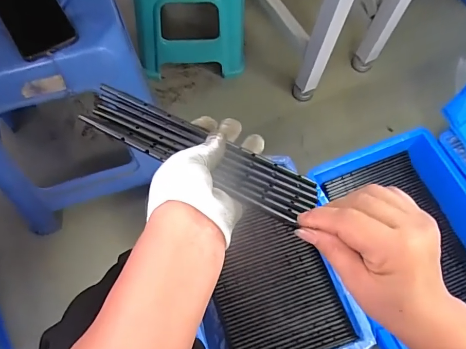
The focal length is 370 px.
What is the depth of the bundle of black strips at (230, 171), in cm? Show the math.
Endpoints: (97, 101), (312, 209)
Actual span ≈ 22.4 cm
Span in pixels = √((312 - 97)² + (209 - 101)²) = 241 px
Depth = focal length · actual span / span in pixels = 370 · 22.4 / 241 = 34.4 cm
